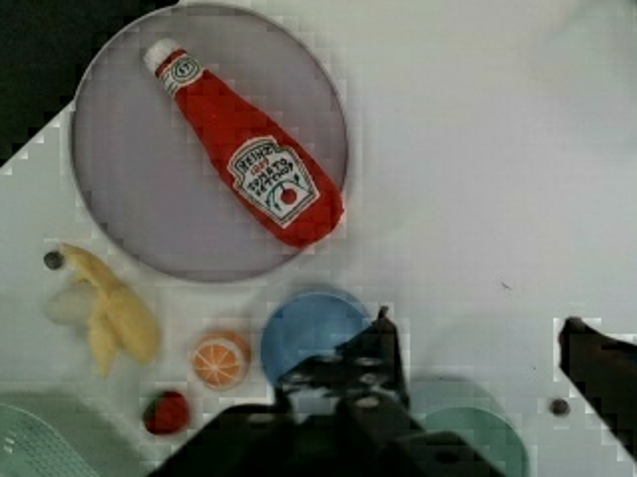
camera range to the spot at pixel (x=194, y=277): 551 millimetres
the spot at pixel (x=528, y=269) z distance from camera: 536 millimetres
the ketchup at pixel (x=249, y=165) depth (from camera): 479 millimetres
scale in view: no
